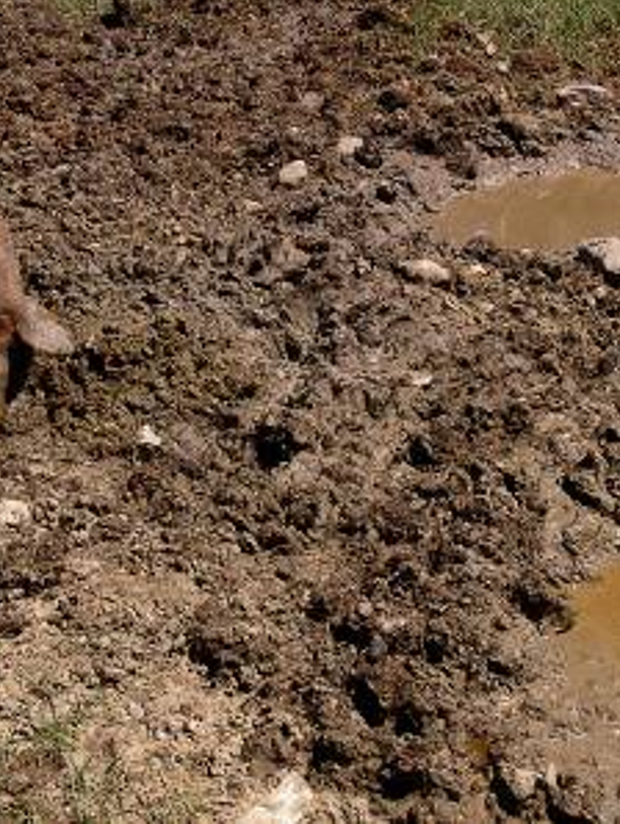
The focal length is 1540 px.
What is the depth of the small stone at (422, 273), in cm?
586.7
